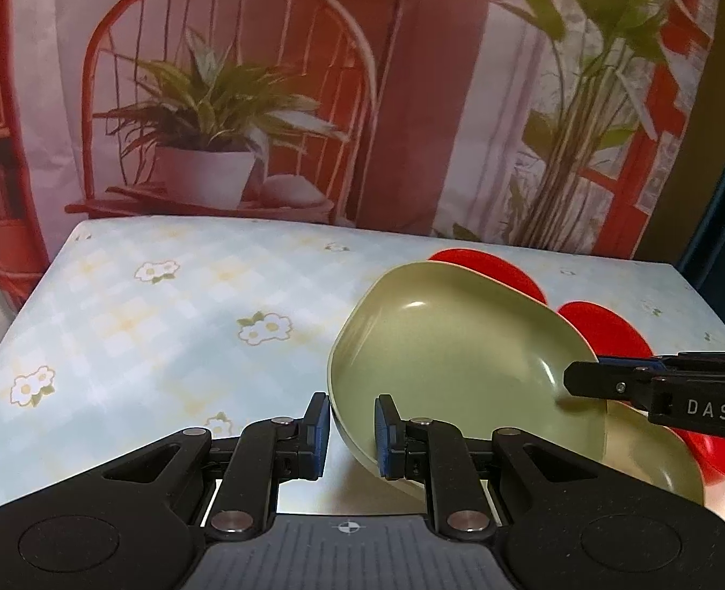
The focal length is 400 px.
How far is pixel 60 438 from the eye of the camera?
0.209 metres

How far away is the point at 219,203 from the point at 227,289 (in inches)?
8.64

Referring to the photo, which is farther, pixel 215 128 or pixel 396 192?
pixel 396 192

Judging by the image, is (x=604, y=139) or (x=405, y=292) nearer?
(x=405, y=292)

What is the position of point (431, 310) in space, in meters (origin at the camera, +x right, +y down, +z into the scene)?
(0.039, 0.009, 0.228)

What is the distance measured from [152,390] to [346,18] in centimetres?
43.7

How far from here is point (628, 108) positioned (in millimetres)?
452

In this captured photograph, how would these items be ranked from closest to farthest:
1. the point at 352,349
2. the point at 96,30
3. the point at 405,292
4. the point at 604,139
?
the point at 352,349 → the point at 405,292 → the point at 96,30 → the point at 604,139

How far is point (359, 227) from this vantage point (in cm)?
58.6

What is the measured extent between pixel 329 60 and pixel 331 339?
33.3 cm

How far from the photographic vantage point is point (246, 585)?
43 mm

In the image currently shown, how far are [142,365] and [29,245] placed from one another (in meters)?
0.511

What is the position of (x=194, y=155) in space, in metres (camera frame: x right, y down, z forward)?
(-0.223, -0.189, 0.482)

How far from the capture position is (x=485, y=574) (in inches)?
1.81

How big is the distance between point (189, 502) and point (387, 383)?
130 mm

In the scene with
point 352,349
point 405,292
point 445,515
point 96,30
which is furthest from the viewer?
point 96,30

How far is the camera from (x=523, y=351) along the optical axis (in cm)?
22.1

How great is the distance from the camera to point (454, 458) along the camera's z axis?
0.269ft

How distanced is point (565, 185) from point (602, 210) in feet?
0.290

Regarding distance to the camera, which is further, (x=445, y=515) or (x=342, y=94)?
(x=342, y=94)

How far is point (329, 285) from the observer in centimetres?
39.0

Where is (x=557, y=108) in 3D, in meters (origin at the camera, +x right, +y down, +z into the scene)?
(0.269, -0.257, 0.465)

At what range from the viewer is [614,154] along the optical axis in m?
0.500
